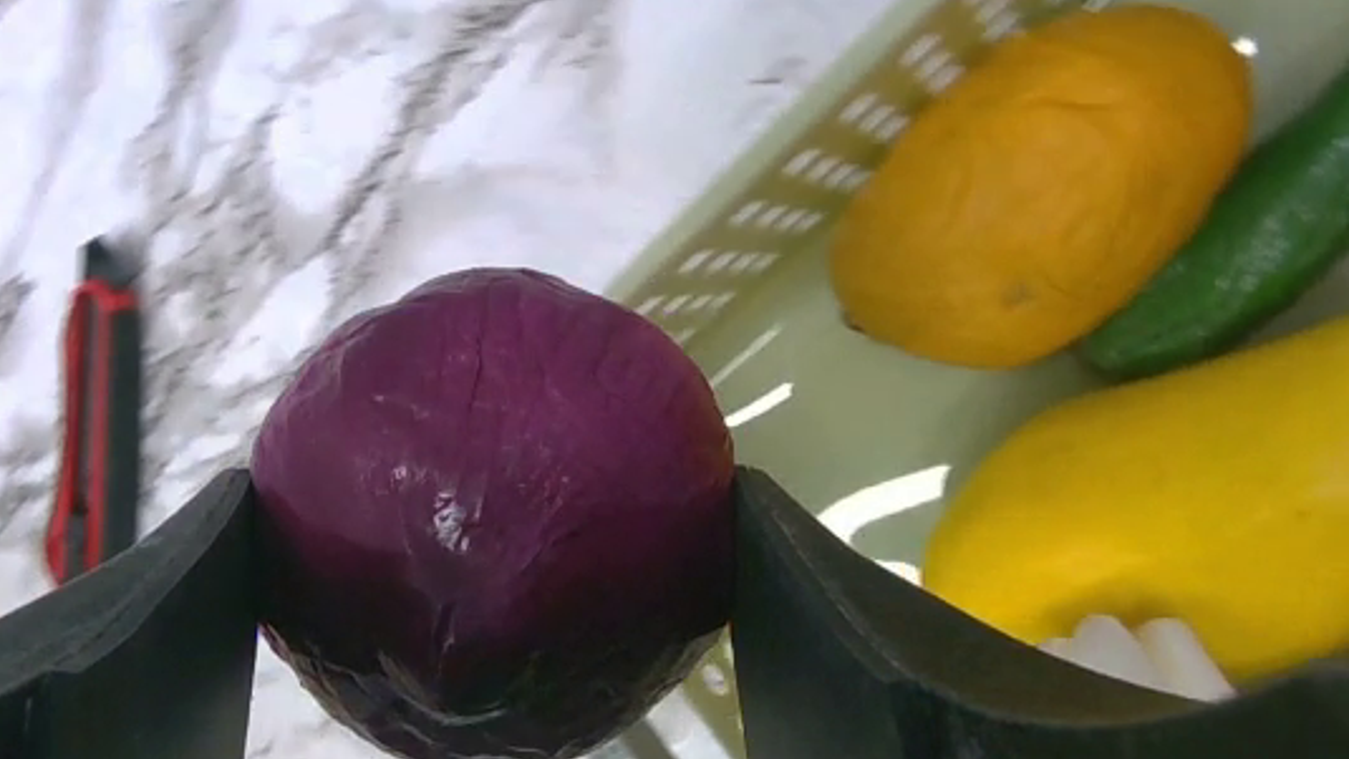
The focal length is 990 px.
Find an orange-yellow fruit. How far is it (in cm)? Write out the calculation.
Pixel: (1037, 192)
Edge pixels: (949, 90), (1141, 283)
Size in pixels = √((1141 - 949)² + (283 - 90)²) = 272 px
Physical size ≈ 5.3 cm
Distance = focal length × physical size / size in pixels = 990 × 5.3 / 272 = 19.3 cm
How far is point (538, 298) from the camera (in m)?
0.129
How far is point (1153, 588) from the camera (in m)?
0.184
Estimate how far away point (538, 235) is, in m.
0.306
